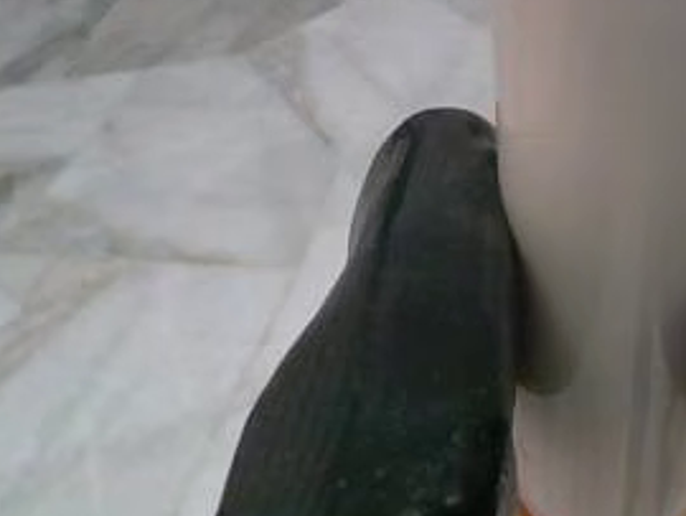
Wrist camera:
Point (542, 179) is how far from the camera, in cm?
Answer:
7.4 cm
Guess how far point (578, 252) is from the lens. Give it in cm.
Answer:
7.7 cm
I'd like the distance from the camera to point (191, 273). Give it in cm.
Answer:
129.2 cm
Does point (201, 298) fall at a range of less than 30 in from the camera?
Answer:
no
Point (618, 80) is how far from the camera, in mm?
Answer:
64 mm
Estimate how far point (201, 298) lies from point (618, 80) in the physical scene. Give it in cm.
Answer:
120.9 cm
